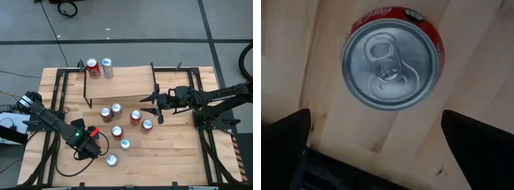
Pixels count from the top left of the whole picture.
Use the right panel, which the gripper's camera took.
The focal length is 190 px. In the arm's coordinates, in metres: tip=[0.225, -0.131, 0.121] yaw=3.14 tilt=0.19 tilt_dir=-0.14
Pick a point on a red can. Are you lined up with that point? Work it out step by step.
Red can: at (392, 57)
Spot straight below the gripper: (379, 113)
Gap right in the image ~ 0.007 m
Gap up in the image ~ 0.036 m
Image right, in the arm's axes = (cos(yaw), sin(yaw)) = (cos(3.14), sin(3.14)) = (-1.000, 0.002)
Image up, in the arm's axes = (-sin(yaw), cos(yaw)) = (-0.002, -1.000)
Move = gap right * image right + gap up * image up = 0.007 * (-1.000, 0.002) + 0.036 * (-0.002, -1.000) = (-0.007, -0.036) m
Target = tip + move = (0.225, -0.131) + (-0.007, -0.036) = (0.218, -0.167) m
Length of the move = sqrt((-0.007)**2 + (-0.036)**2) = 0.037 m
Lined up (within 0.02 m)? 0.037 >= 0.02, so no
